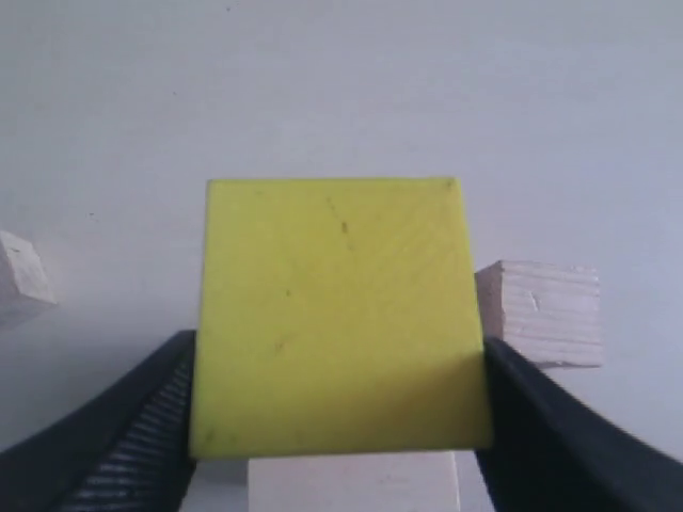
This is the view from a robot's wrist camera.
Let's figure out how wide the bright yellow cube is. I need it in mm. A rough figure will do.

53

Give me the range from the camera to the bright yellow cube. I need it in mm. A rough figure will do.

98

